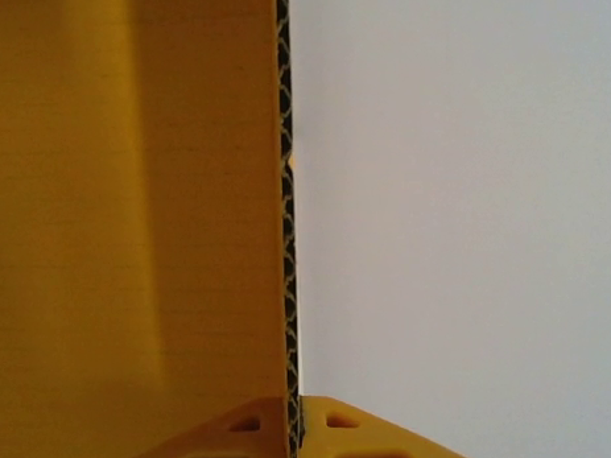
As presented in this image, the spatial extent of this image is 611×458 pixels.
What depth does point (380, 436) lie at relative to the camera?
76 mm

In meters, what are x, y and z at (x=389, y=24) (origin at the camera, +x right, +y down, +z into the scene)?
(0.060, -0.146, 0.368)

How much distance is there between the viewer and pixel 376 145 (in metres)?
0.389

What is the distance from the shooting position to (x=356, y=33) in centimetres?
37.7

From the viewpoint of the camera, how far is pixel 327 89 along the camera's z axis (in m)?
0.393

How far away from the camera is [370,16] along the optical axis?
37.2 centimetres

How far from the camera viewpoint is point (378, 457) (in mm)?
72

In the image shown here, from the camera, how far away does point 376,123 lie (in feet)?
1.266

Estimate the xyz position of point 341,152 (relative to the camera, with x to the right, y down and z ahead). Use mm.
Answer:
(27, -59, 399)

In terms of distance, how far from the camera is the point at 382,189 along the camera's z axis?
39.4cm

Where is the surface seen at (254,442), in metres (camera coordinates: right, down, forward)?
(-0.007, 0.031, 0.074)

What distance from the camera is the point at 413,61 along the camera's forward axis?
14.52 inches
